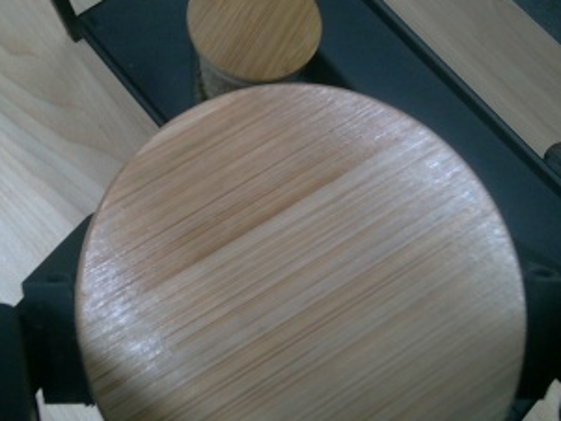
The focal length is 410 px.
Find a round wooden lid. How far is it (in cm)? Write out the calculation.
Position in the image: (299, 293)
Edges: (84, 252), (513, 252)
Size in the image = 513 - 84 = 429 px
Actual size ~ 7.3 cm
Distance from the camera = focal length * actual size / size in the image = 410 * 7.3 / 429 = 7.0 cm
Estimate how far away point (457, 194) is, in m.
0.071
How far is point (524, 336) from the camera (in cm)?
6.8
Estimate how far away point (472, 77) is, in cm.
29.5
